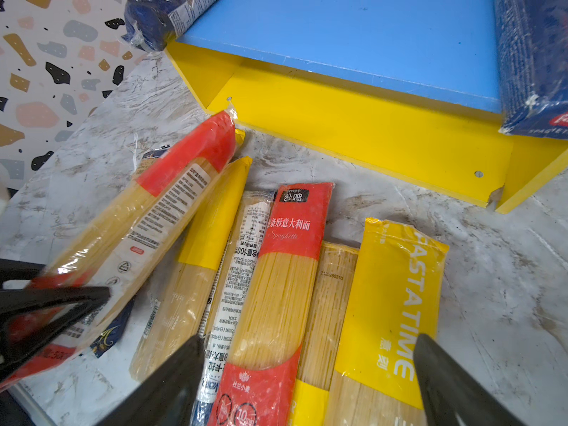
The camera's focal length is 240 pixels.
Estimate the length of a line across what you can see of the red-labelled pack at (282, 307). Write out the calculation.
Real size ≈ 6.9 cm
Edge pixels: (246, 297), (306, 314)
Apparent size = √((306 − 246)² + (314 − 297)²) = 62 px
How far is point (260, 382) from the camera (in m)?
0.22
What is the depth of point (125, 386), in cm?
28.5
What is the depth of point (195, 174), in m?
0.27
